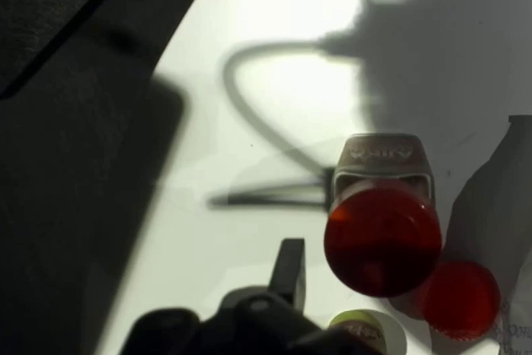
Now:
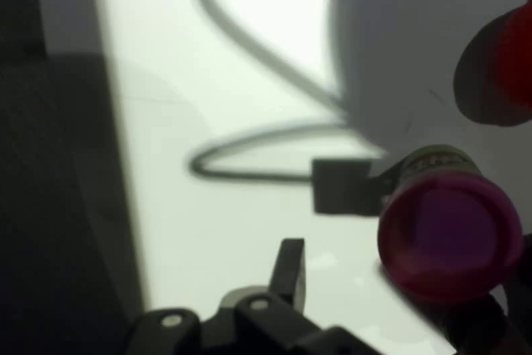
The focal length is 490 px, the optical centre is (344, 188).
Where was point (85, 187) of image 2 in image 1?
[96, 239]
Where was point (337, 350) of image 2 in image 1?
on the gripper
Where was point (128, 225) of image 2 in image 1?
[116, 276]
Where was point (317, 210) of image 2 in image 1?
hidden
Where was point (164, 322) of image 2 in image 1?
on the gripper
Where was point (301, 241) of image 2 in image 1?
on the gripper
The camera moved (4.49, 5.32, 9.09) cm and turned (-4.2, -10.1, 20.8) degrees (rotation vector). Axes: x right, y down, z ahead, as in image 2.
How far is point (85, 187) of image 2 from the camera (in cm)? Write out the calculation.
Match in image 1: (96, 239)
Lens distortion: small
Without the rotation = (96, 239) rotated by (4.2, 10.1, -20.8) degrees = (222, 265)
Parallax in x = 222 - 85 = 137 px
Pixels from centre = 222 - 344 = -122 px
Depth = (focal length · move right - pixels from centre · move ahead) / parallax = (490 · 4.49 - (-122) · 9.09) / 137 = (2200.1 - (-1108.98)) / 137 = 3309.08 / 137 = 24.2 cm
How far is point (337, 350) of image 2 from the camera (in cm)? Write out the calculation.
Match in image 1: it moves with the camera, so can't triangulate
Estimated depth ≈ 9.2 cm
